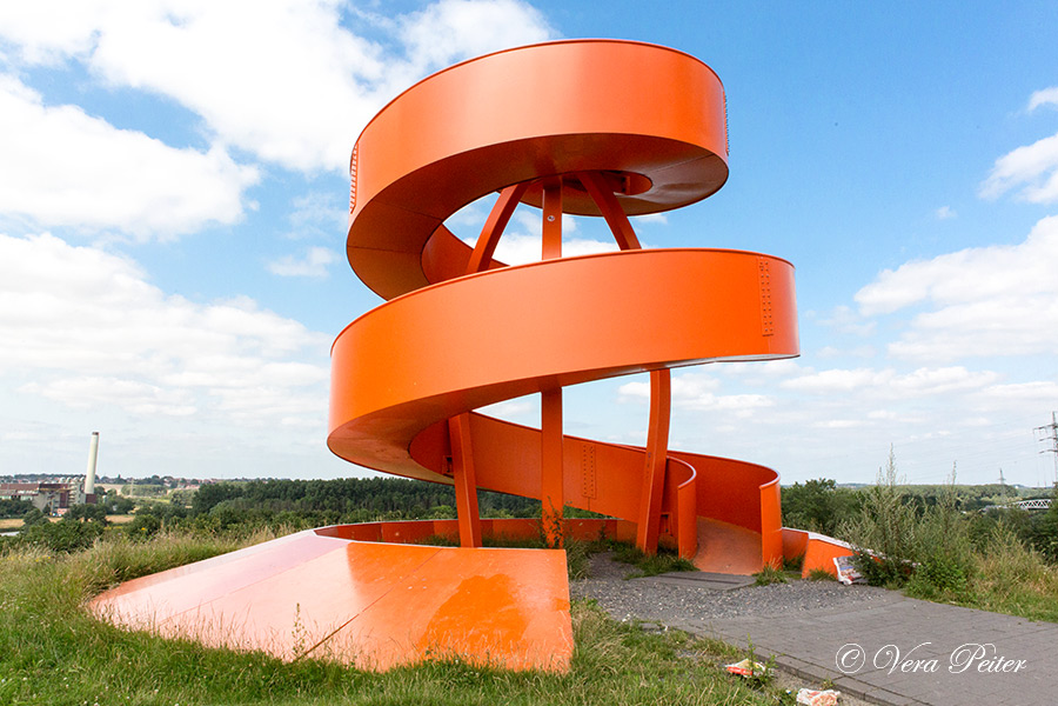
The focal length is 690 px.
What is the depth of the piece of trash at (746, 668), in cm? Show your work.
Opposite edges: (726, 664), (764, 675)
Physical size ~ 27.8 cm
Apparent size = sqrt((764 - 726)**2 + (675 - 664)**2) = 40 px
Depth = focal length * physical size / apparent size = 690 * 27.8 / 40 = 479.6 cm
